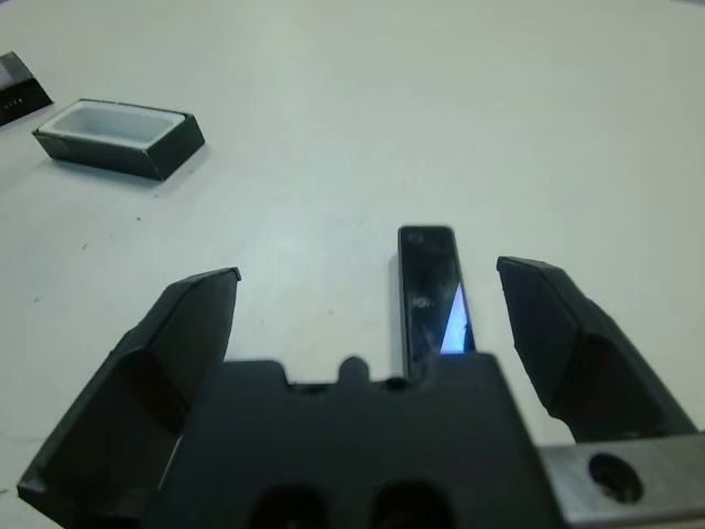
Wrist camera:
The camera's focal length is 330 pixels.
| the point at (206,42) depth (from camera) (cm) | 35.9 |
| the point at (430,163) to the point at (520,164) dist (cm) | 6.0 |
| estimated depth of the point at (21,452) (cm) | 12.1 |
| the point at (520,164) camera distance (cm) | 21.7 |
